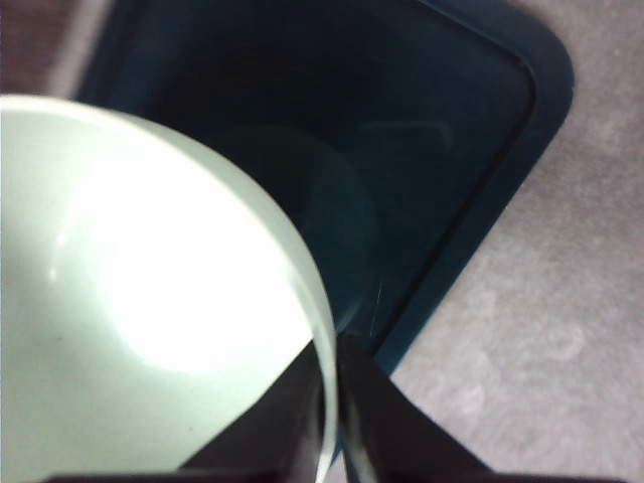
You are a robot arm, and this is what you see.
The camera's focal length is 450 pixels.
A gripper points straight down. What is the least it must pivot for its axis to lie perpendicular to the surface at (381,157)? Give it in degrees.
About 2 degrees.

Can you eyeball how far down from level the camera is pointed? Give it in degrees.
About 75 degrees.

